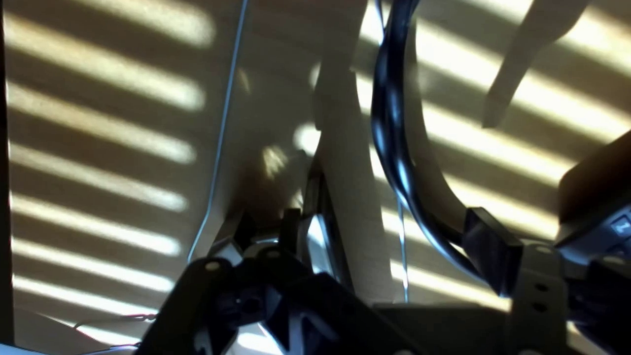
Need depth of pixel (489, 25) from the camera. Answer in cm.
15.4 cm
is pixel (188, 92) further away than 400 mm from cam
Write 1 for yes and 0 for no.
0
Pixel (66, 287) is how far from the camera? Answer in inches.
8.6 in
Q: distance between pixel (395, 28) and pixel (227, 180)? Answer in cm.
10.6 cm
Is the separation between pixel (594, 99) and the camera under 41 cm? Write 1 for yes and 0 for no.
1
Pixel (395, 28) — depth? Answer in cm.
14.7 cm
